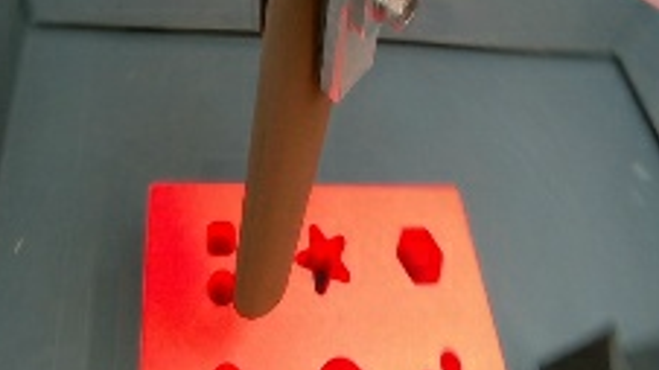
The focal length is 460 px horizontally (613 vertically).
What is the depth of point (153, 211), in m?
0.298
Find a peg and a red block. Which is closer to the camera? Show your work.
Peg: at (281, 117), depth ≈ 14.2 cm
Red block: at (383, 365), depth ≈ 28.1 cm
Depths: 14.2 < 28.1
Closer: peg
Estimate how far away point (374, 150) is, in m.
0.418
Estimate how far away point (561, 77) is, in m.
0.514
